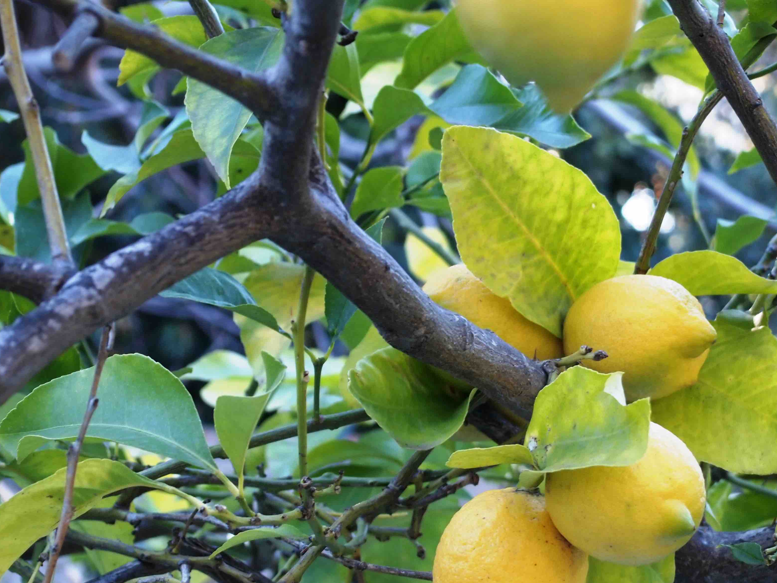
<question>How wide is the yellowing leaf seen at [527, 223], so I know how far to open the claw? Reply in plain English.</question>
<answer>Roughly 7.1 cm.</answer>
<question>Distance, the ripe lemon seen at [504, 576] to the yellowing leaf seen at [527, 223]? Reply in plain English.</question>
<answer>approx 16.9 cm</answer>
